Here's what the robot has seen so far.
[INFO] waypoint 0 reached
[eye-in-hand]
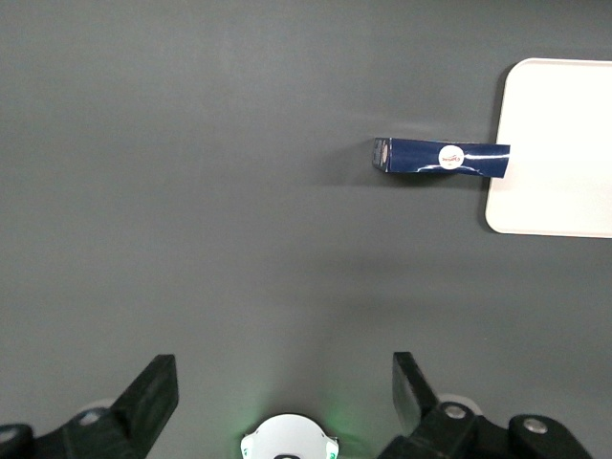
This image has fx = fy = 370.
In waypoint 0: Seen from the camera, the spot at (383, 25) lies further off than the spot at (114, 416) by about 368 mm.
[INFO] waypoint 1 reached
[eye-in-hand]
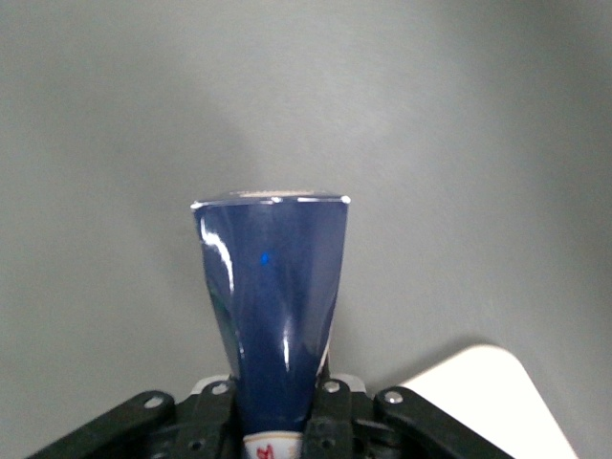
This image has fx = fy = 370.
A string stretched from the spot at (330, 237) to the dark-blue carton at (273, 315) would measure 31 mm.
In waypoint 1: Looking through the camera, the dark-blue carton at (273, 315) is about 115 mm away.
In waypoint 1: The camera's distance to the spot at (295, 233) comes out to 116 mm.
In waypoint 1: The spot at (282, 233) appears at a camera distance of 115 mm.
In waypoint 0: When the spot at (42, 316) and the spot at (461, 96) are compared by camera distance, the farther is the spot at (42, 316).
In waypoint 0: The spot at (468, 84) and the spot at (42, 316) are 736 mm apart.
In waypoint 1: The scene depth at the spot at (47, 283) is 341 mm.
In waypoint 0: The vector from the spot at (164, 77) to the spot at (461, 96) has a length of 399 mm.
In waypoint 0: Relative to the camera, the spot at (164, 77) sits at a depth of 489 mm.
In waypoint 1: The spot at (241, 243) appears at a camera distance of 114 mm.
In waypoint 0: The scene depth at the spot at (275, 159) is 526 mm.
